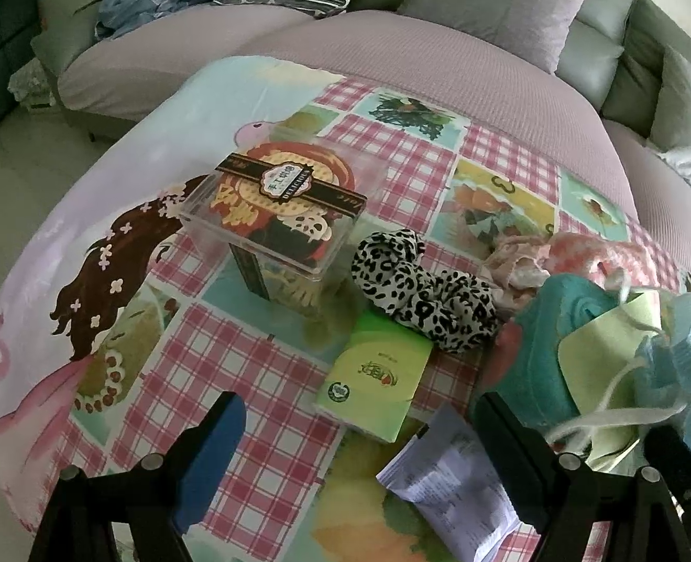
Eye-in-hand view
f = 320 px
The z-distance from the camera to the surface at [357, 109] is 31.7 cm.
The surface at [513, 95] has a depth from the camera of 41.6 cm.
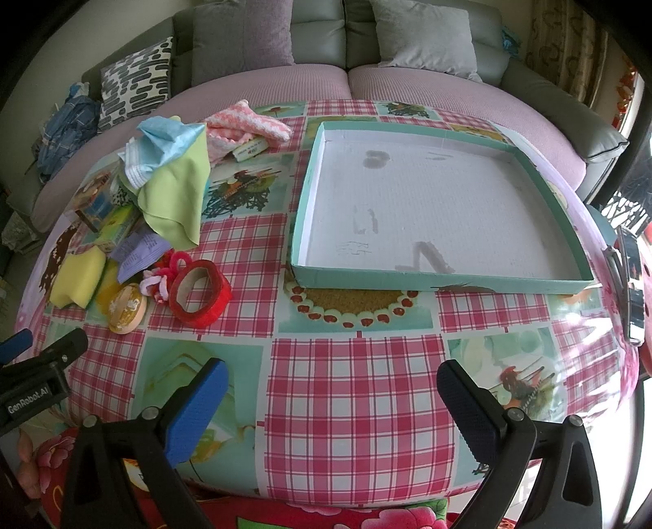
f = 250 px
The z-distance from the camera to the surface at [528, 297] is 17.6 cm.
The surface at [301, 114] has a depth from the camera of 35.6 cm.
